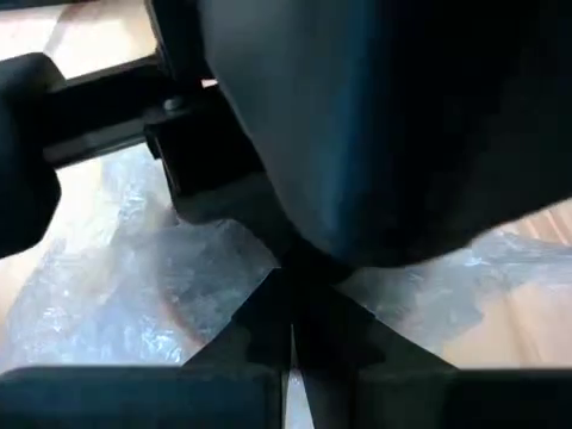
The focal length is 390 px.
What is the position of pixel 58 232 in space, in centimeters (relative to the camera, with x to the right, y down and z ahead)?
(-15.6, 1.3, 25.3)

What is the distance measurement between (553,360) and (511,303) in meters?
0.033

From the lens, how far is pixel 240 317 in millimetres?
74

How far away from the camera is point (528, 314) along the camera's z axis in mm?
220

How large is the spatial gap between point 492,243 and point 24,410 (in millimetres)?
267

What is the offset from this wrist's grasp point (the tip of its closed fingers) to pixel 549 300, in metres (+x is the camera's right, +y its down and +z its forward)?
(0.145, 0.028, 0.114)

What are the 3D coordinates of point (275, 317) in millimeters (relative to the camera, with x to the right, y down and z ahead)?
(-2, 20, 75)

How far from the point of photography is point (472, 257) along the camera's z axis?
24.8 centimetres

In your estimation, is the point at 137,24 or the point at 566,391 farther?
the point at 137,24

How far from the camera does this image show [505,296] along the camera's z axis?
0.229m

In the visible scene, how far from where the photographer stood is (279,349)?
0.209 ft

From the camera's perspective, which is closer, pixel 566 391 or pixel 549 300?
pixel 566 391

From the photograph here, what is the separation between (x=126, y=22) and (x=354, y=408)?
1.527 feet

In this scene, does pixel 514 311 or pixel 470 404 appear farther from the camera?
pixel 514 311

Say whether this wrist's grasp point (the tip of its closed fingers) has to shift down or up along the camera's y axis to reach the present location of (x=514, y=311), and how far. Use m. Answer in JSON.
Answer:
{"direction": "down", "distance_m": 0.034}

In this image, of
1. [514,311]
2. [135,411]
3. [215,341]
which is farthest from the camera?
[514,311]

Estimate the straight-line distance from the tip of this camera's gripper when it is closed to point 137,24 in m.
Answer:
0.407

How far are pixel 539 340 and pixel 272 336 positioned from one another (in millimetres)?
202

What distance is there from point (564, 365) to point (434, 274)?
74 millimetres

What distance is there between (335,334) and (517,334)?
188 millimetres

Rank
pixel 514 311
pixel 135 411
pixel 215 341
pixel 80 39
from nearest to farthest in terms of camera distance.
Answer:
pixel 135 411 → pixel 215 341 → pixel 514 311 → pixel 80 39

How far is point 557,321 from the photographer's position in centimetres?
21.7

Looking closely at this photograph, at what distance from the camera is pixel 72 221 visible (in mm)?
258

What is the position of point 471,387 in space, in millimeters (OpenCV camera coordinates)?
(17, 16, 36)

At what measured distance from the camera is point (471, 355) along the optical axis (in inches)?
8.03

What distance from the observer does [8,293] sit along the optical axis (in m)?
0.228

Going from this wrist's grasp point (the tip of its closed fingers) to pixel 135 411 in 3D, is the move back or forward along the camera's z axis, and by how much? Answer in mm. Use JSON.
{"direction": "back", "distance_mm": 76}
